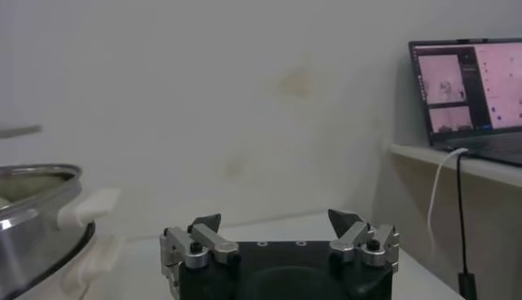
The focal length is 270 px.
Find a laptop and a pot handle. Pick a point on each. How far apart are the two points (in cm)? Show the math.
Laptop: pixel (468, 70), depth ~ 66.2 cm
Pot handle: pixel (84, 210), depth ~ 26.9 cm
Difference in the image plane ~ 74.2 cm
Depth difference = 66.2 - 26.9 = 39.3 cm
Total distance = sqrt(difference in the image plane**2 + depth difference**2) = sqrt(74.2**2 + 39.3**2) = 84.0 cm
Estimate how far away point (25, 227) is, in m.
0.225
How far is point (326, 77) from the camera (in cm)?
63.5
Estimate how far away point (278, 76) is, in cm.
60.8
